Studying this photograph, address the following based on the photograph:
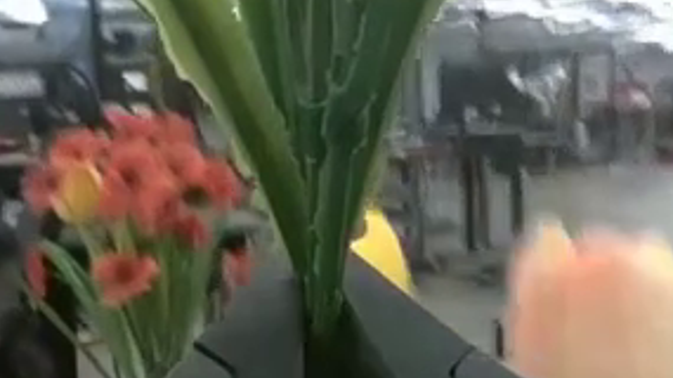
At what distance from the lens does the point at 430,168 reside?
17.186ft

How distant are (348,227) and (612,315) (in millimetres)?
57

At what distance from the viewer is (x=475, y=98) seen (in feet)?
16.968

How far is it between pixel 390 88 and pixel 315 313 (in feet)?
0.090

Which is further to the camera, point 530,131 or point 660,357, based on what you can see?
point 530,131

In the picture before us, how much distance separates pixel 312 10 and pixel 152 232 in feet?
1.162

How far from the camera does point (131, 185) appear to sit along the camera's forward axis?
42.4cm

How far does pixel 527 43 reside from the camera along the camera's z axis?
5.095m

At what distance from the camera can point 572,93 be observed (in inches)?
202.98

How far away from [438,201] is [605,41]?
57.80 inches

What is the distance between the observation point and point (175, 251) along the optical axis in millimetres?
442

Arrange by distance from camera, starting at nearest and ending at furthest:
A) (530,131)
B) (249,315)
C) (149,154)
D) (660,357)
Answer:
(249,315), (660,357), (149,154), (530,131)

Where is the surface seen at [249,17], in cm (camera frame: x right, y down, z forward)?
(-1.0, -2.0, 8.9)

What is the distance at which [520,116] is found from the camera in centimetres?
519.8

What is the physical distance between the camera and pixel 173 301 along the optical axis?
0.453 metres

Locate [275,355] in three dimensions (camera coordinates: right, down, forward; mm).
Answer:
(-6, 16, 73)

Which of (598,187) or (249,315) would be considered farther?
(598,187)

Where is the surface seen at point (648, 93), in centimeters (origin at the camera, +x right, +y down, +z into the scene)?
(195.4, -61.7, 513.1)

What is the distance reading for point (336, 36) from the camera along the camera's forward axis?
9.1cm

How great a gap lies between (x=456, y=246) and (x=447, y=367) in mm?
5279

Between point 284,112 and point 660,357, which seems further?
point 660,357

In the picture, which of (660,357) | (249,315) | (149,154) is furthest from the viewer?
(149,154)
